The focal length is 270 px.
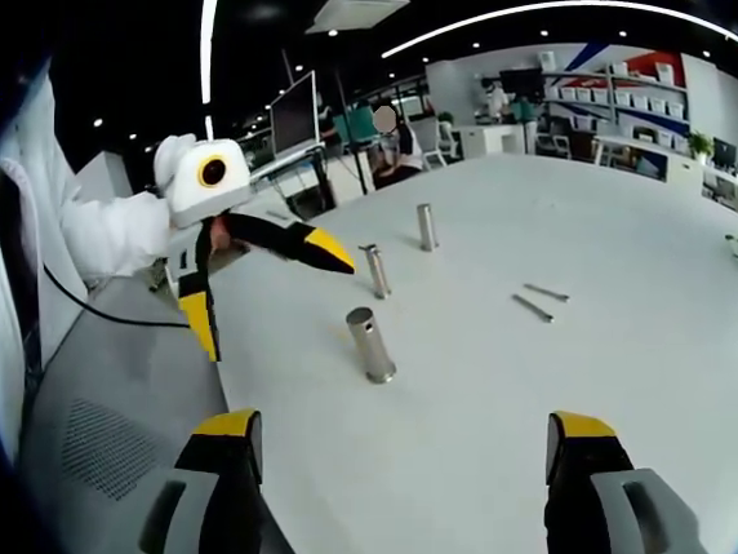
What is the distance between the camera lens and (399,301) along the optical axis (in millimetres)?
295

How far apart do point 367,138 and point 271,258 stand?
5.481 feet

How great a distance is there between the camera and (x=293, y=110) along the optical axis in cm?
76.7

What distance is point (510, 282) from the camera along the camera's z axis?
27.0 cm

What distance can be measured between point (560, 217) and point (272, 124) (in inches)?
40.17

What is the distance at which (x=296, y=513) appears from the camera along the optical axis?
124mm

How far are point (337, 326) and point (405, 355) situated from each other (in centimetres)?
9.0

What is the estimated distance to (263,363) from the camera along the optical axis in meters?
0.26

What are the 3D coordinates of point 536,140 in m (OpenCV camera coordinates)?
(2.633, -2.288, 3.417)

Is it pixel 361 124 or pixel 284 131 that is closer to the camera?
pixel 284 131

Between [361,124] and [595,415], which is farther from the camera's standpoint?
[361,124]

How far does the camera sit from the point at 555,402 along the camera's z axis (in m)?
0.14

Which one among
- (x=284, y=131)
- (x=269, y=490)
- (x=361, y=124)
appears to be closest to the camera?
(x=269, y=490)

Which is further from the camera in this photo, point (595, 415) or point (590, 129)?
point (590, 129)

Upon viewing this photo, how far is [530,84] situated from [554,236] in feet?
13.39

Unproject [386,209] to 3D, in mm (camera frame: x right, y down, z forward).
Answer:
(37, -148, 590)

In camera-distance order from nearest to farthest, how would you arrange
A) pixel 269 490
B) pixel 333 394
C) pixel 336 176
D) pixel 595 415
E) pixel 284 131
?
pixel 595 415
pixel 269 490
pixel 333 394
pixel 284 131
pixel 336 176

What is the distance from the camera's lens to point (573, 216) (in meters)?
0.37

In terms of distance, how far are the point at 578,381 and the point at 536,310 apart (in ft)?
0.29

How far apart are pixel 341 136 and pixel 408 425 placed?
213.4 cm

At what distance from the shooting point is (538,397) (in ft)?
0.50

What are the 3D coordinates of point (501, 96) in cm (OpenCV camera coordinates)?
(197.2, -288.1, 321.1)

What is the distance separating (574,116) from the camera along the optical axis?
127.18 inches
